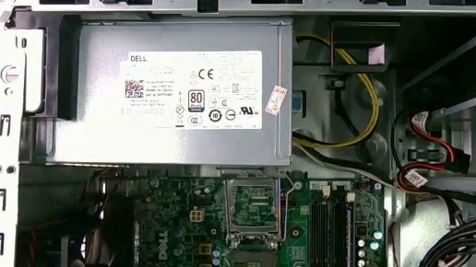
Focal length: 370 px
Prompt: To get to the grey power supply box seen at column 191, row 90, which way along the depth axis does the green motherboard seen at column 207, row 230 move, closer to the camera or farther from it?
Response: closer

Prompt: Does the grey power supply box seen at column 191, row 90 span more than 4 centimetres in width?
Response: yes

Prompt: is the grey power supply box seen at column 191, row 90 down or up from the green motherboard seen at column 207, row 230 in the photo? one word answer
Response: up

